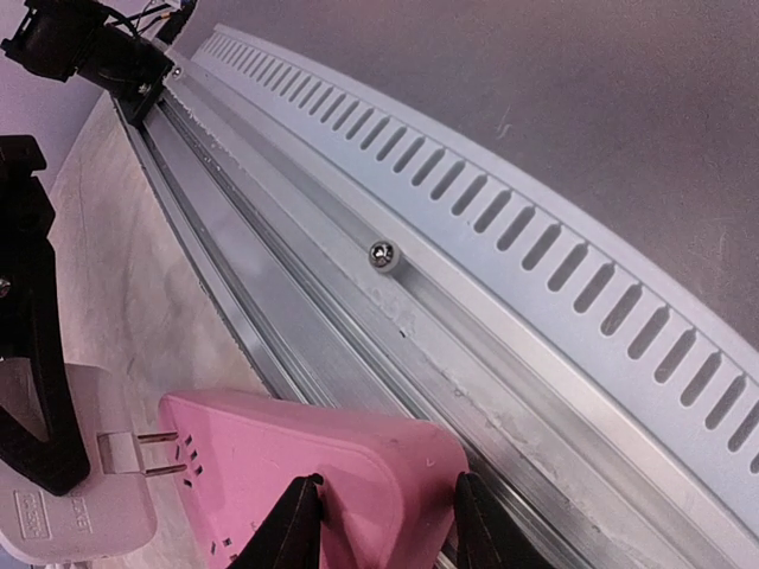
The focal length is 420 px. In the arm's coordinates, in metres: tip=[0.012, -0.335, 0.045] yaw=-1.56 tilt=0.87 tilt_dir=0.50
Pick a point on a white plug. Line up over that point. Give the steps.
White plug: pixel (103, 518)
Going straight down, the gripper lands at: (385, 492)
Offset right in the picture ≈ -0.075 m
Offset up in the picture ≈ -0.017 m
Picture right, in the arm's axes = (cos(yaw), sin(yaw)) = (cos(-1.56), sin(-1.56)) = (0.011, -1.000)
Picture up, in the arm's axes = (-sin(yaw), cos(yaw)) = (1.000, 0.011)
Move = offset right × picture right + offset up × picture up = -0.075 × (0.011, -1.000) + (-0.017) × (1.000, 0.011) = (-0.018, 0.075) m
New position = tip + move = (0.012, -0.335) + (-0.018, 0.075) = (-0.006, -0.260) m
Distance to move = √((-0.018)² + 0.075²) = 0.077 m
Lined up already (within 0.02 m)? 0.077 ≥ 0.02, so no
